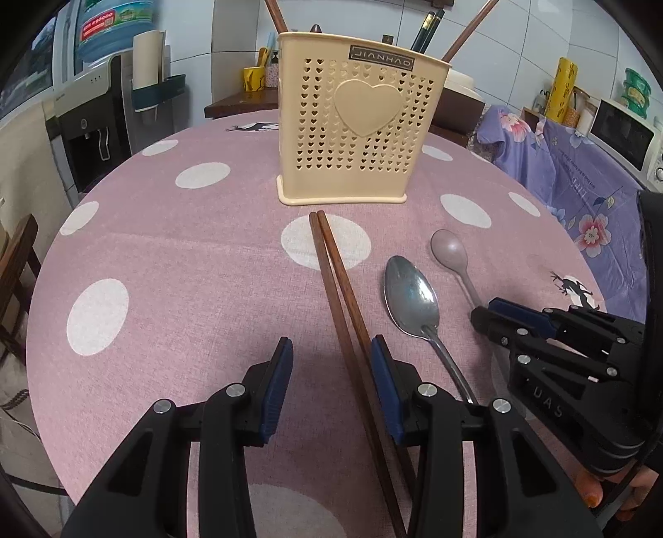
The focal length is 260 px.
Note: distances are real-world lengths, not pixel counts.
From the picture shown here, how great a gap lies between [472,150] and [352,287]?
0.721 m

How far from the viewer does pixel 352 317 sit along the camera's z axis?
152 millimetres

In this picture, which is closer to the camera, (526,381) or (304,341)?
(526,381)

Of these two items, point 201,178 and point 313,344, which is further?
point 201,178

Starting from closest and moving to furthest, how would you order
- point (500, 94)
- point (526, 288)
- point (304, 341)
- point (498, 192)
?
point (304, 341) → point (526, 288) → point (498, 192) → point (500, 94)

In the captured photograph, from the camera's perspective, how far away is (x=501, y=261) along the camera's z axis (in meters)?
0.211

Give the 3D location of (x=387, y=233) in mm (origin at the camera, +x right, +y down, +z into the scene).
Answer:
(48, -38, 212)

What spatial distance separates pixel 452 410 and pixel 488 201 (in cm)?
33.1

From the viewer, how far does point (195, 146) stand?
0.319 meters

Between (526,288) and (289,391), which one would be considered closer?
(289,391)

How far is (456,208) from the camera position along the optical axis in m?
0.265

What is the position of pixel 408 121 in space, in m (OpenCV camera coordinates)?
(0.065, -0.133, 0.179)

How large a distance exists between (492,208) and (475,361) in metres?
0.240

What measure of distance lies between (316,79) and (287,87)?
0.022 meters

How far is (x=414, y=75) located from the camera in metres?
0.146

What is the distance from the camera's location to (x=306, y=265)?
0.178m

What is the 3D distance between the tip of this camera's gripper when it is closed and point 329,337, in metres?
0.013

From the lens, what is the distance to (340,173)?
21.2cm

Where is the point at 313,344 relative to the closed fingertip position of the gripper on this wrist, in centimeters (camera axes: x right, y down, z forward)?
(-1.0, 0.3, 0.9)

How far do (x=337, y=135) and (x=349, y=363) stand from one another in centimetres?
16.8

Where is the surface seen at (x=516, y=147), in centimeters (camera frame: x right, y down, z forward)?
(55.0, -39.1, 53.6)

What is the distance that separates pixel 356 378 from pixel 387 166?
18.3 centimetres

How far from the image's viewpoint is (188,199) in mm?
222

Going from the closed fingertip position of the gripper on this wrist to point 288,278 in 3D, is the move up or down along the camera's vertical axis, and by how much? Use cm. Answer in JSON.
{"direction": "up", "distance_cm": 3.4}

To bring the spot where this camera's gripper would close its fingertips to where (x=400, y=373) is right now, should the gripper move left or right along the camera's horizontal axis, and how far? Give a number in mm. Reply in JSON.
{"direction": "right", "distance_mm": 26}

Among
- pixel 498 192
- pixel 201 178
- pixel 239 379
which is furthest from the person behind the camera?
pixel 498 192

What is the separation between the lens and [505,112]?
21.66 inches
